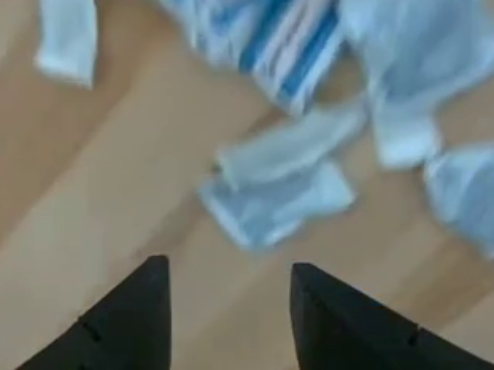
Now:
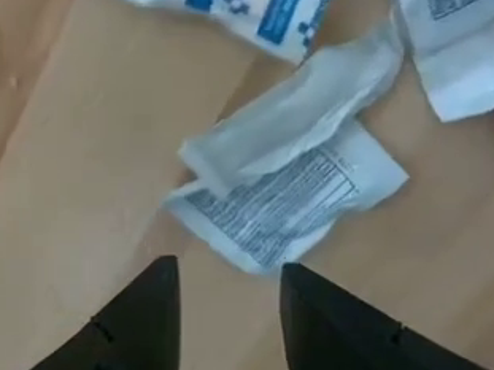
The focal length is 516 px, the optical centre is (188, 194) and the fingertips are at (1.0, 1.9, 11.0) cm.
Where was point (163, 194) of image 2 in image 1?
[196, 181]
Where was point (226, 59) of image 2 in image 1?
[254, 102]
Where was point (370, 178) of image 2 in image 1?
[331, 195]
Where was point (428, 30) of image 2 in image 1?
[383, 109]
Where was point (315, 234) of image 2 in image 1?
[290, 226]
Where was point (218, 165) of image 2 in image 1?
[237, 169]
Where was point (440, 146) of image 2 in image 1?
[380, 182]
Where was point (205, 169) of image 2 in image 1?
[229, 170]
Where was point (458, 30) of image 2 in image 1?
[400, 112]
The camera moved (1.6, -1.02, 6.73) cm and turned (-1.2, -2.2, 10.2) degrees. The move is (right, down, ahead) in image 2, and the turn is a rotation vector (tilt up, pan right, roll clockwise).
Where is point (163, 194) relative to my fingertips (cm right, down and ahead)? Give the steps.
In image 1: (196, 181)
Lens distortion: small
Corrected for the turn = (196, 181) rotated by (1.2, 2.2, -10.2) degrees = (212, 167)
Parallax in x = 212 - 163 = 49 px
Pixels from centre = 212 - 188 = 24 px
Depth = (focal length * move right - pixels from centre * move ahead) / parallax = (516 * 1.6 - 24 * 6.73) / 49 = (825.6 - 161.52) / 49 = 664.08 / 49 = 13.6 cm
Right of the camera = (x - centre x) * depth / focal length = (163 - 188) * 13.6 / 516 = -0.7 cm
Down from the camera = (y - centre y) * depth / focal length = (194 - 194) * 13.6 / 516 = 0.0 cm
From the fingertips = (right, down, depth) - fingertips = (-0.7, 0.0, 13.6) - (1.0, 1.9, 11.0) = (-1.7, -1.9, 2.6) cm
Between the fingers? no
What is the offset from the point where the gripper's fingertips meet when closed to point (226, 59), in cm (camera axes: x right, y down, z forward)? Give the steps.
In image 1: (254, 102)
Lens distortion: small
Corrected for the turn = (254, 102) rotated by (1.2, 2.2, -10.2) degrees = (256, 78)
Parallax in x = 256 - 226 = 30 px
Pixels from centre = 256 - 188 = 68 px
Depth = (focal length * move right - pixels from centre * move ahead) / parallax = (516 * 1.6 - 68 * 6.73) / 30 = (825.6 - 457.64) / 30 = 367.96 / 30 = 12.3 cm
Right of the camera = (x - centre x) * depth / focal length = (226 - 188) * 12.3 / 516 = 0.9 cm
Down from the camera = (y - centre y) * depth / focal length = (59 - 194) * 12.3 / 516 = -3.2 cm
From the fingertips = (right, down, depth) - fingertips = (0.9, -3.2, 12.3) - (1.0, 1.9, 11.0) = (-0.1, -5.1, 1.3) cm
Between the fingers? no
